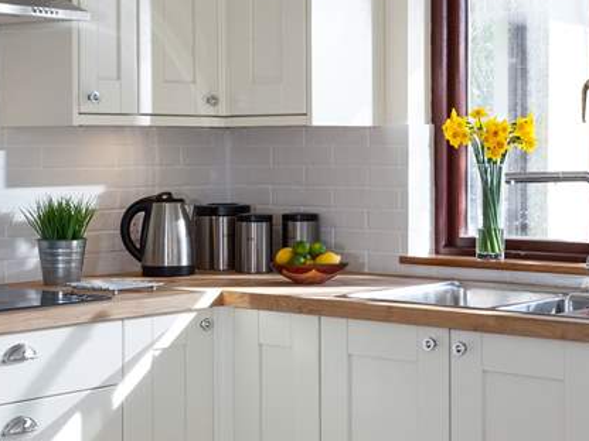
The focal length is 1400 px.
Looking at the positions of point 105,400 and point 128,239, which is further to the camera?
point 128,239

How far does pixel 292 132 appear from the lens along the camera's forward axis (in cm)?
471

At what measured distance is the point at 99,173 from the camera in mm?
4515

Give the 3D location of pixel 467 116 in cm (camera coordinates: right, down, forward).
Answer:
(54, -32, 429)

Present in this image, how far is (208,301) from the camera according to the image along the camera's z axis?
12.8 ft

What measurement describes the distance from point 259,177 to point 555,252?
114cm

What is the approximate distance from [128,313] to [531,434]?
1.12m

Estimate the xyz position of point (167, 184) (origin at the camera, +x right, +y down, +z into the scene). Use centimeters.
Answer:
(-42, -12, 472)

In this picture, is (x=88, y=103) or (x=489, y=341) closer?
(x=489, y=341)

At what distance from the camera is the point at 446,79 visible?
14.4 ft

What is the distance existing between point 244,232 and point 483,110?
2.98 ft

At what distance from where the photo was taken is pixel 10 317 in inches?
136

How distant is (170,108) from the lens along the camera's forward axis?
4.28 metres

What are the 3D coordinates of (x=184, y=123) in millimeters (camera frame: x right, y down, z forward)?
(-331, -295, 4309)

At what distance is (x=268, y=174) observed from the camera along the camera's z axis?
15.7 ft

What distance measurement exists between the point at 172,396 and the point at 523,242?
3.85ft

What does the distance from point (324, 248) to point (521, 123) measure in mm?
858

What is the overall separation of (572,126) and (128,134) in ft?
4.75

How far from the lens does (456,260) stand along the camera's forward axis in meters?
4.22

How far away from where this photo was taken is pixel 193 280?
13.8 feet
